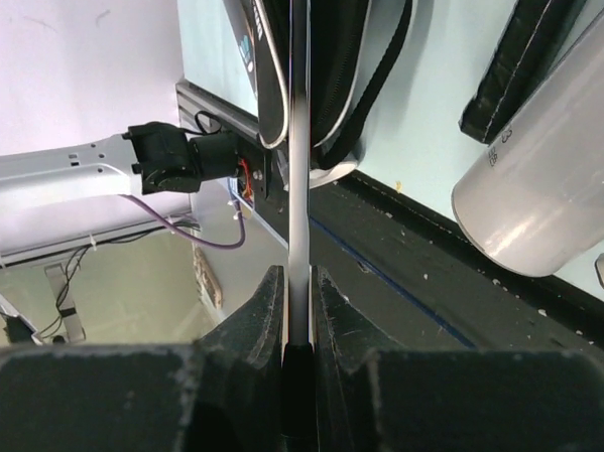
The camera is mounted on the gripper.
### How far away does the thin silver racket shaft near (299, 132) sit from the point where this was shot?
5.2 in

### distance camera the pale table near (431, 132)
10.8 in

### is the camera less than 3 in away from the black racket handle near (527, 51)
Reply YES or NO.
NO

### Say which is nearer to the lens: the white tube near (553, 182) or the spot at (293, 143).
The spot at (293, 143)

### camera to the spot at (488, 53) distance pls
8.8 in

